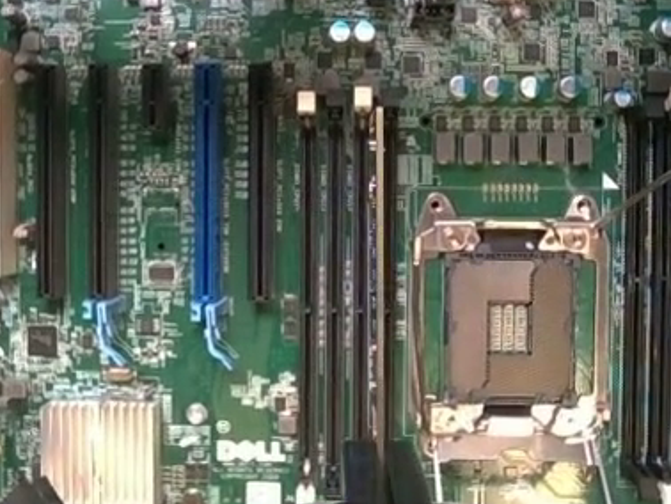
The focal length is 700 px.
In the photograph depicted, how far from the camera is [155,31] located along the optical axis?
266mm

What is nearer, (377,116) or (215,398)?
(377,116)

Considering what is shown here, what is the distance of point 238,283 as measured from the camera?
0.274 meters

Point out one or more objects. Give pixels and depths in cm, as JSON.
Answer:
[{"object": "word DELL", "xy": [247, 451], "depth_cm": 27.9}, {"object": "ram", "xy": [382, 300], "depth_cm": 26.6}]

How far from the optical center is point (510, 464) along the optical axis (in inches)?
11.00

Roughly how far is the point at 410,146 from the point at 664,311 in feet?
0.380

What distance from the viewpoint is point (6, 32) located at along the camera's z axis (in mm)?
265

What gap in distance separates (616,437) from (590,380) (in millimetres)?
25

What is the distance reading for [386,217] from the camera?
267 mm

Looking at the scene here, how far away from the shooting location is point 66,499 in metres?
0.274

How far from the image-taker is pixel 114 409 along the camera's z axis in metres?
0.271

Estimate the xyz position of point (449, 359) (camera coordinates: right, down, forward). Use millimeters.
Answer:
(44, 41, 274)

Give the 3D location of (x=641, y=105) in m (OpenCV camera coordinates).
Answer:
(0.111, -0.053, 0.251)

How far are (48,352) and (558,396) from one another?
0.656 feet

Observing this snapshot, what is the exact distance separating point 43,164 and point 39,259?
3.7 centimetres

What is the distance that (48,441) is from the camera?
0.269 metres
